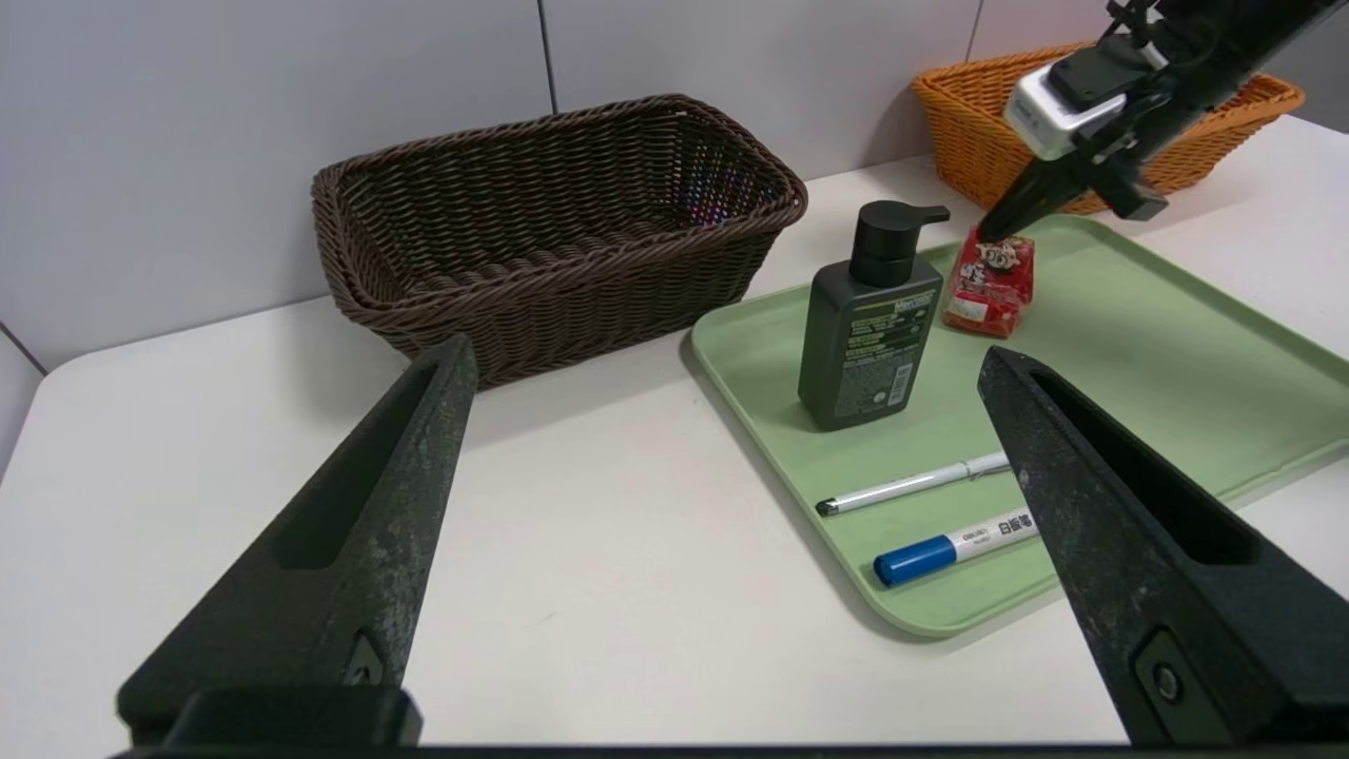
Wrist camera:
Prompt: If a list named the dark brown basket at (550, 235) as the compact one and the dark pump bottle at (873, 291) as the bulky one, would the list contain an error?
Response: Yes.

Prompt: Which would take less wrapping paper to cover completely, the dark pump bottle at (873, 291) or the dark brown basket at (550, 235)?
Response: The dark pump bottle.

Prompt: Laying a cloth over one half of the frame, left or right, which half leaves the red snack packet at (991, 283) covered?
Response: Right.

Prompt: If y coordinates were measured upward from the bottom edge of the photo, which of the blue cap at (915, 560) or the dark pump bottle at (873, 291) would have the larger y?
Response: The dark pump bottle.

